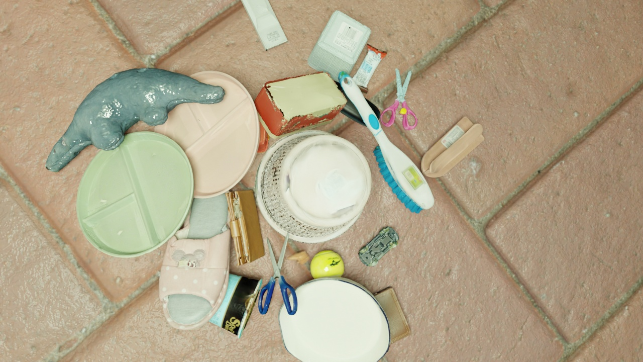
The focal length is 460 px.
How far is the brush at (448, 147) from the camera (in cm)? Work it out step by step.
Opposite edges: (423, 173), (479, 123)
Real span across the line of sight ≈ 15.1 cm
Span in pixels = √((479 − 423)² + (173 − 123)²) = 75 px
Depth = focal length × real span / span in pixels = 460 × 15.1 / 75 = 92.6 cm
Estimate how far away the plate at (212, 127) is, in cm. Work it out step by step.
Opposite edges: (190, 75), (248, 170)
Real span across the line of sight ≈ 20.1 cm
Span in pixels = √((248 − 190)² + (170 − 75)²) = 111 px
Depth = focal length × real span / span in pixels = 460 × 20.1 / 111 = 83.3 cm
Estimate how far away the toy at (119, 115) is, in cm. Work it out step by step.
Opposite edges: (45, 167), (223, 88)
Real span across the line of sight ≈ 34.7 cm
Span in pixels = √((223 − 45)² + (167 − 88)²) = 195 px
Depth = focal length × real span / span in pixels = 460 × 34.7 / 195 = 81.9 cm
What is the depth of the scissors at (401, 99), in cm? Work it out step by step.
Opposite edges: (397, 68), (388, 127)
Real span across the line of sight ≈ 12.1 cm
Span in pixels = √((397 − 388)² + (127 − 68)²) = 60 px
Depth = focal length × real span / span in pixels = 460 × 12.1 / 60 = 92.8 cm
